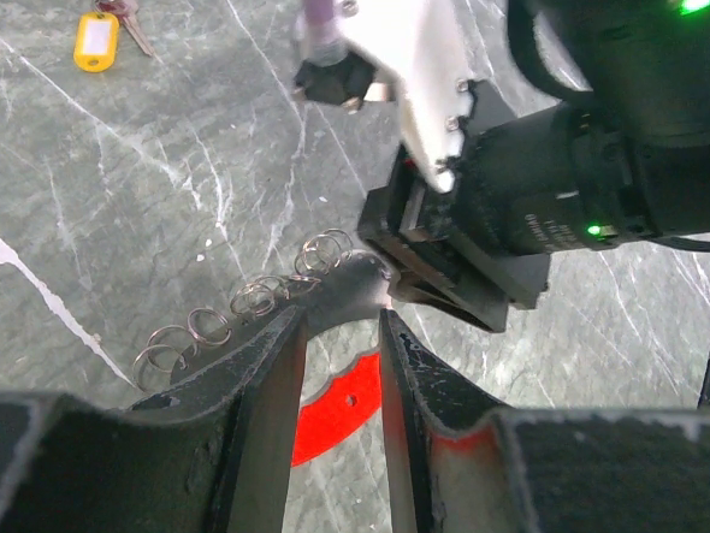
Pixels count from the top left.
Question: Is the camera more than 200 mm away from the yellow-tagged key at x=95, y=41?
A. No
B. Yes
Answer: B. Yes

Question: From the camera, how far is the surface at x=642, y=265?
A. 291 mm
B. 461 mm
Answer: B. 461 mm

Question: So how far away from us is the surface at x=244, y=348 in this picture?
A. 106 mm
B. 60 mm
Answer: A. 106 mm

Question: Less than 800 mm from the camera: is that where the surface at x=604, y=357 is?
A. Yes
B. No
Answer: A. Yes

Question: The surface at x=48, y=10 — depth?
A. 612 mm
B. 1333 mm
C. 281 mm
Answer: C. 281 mm

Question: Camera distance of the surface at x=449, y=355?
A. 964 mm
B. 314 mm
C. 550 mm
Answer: B. 314 mm

